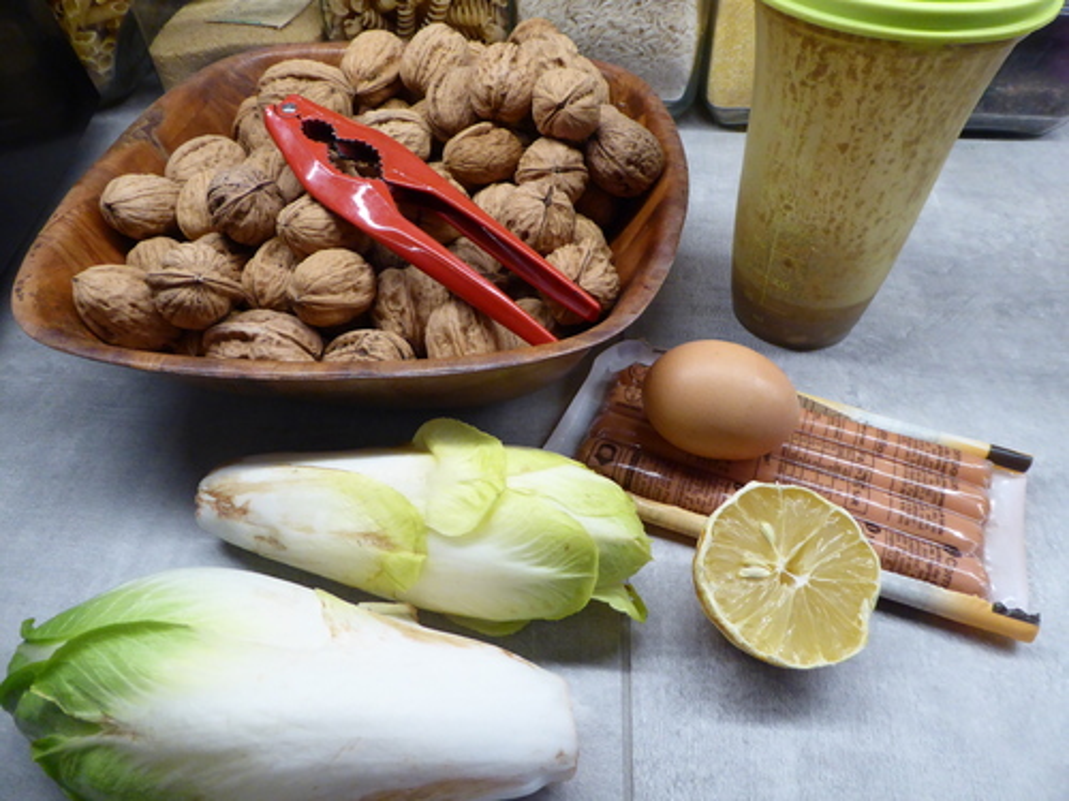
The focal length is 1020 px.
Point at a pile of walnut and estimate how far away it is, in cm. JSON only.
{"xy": [321, 263], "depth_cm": 37.2}
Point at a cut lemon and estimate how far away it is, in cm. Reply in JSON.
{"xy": [787, 575], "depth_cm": 33.9}
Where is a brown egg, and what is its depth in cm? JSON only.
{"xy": [719, 400], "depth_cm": 36.6}
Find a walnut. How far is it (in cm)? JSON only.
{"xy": [261, 338], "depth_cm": 36.5}
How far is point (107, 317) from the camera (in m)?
0.363
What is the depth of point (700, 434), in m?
0.371
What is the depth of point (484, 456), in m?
0.352
